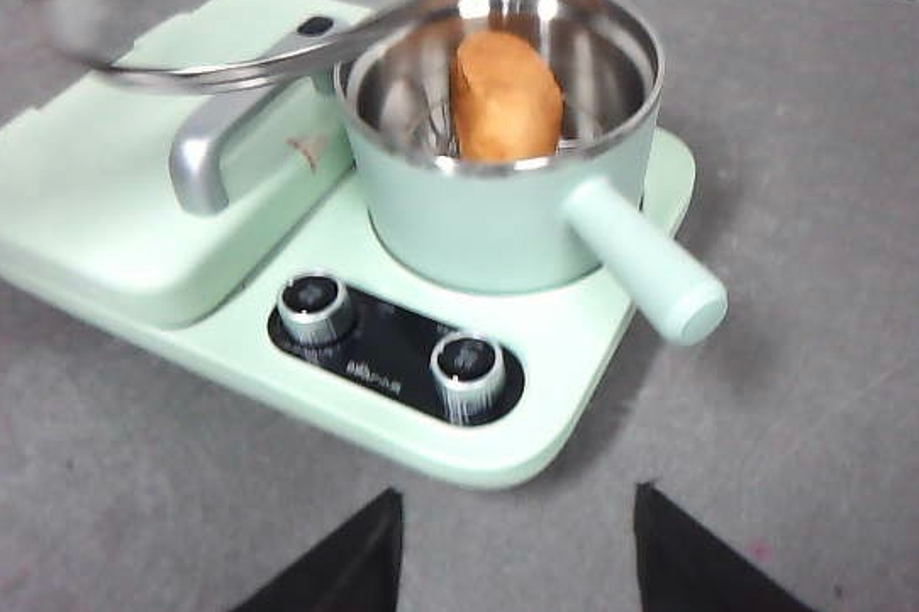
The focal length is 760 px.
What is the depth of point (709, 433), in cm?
40.1
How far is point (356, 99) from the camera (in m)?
0.37
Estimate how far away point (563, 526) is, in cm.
37.2
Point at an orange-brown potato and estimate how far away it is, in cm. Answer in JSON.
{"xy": [506, 94], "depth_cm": 36.0}
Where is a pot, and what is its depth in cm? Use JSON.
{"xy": [521, 226], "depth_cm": 34.7}
